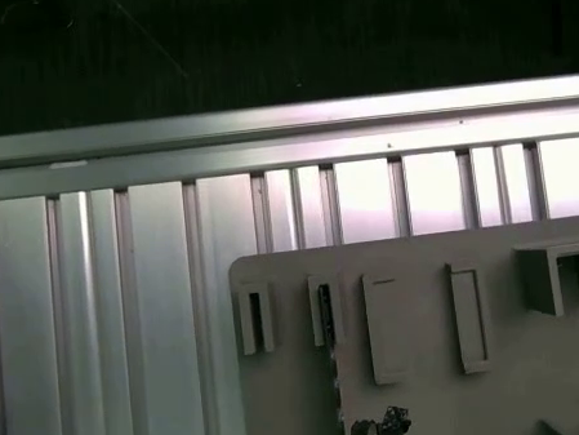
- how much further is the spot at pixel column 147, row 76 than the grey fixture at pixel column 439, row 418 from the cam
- 82.8 cm.
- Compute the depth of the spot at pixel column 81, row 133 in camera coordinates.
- 30.2 cm.
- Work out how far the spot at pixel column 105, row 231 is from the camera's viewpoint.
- 29.9 cm.
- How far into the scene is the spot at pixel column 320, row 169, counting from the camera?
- 29.7 cm.
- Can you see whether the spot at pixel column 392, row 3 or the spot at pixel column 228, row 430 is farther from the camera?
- The spot at pixel column 392, row 3.
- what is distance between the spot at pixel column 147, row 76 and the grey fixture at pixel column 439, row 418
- 99.7 cm.
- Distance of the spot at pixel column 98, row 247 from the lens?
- 29.9 cm.
